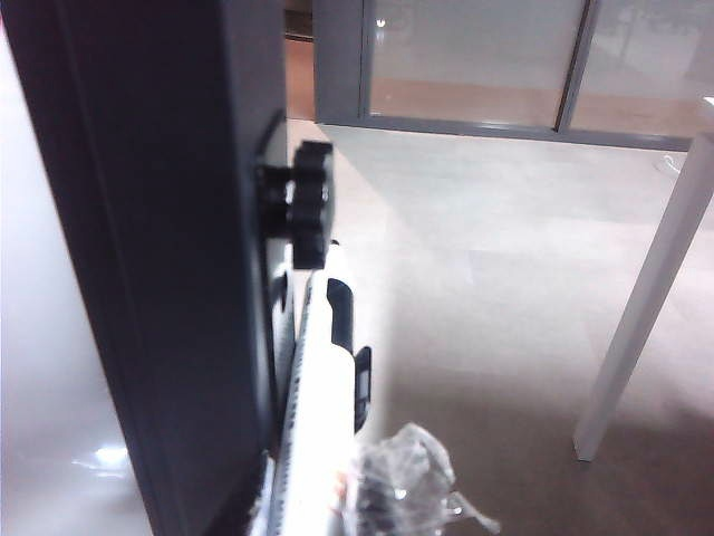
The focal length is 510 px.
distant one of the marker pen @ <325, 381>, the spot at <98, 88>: The marker pen @ <325, 381>
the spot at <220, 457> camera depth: 11.4 cm
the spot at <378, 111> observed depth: 239.0 cm
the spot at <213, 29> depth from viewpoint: 6.5 cm
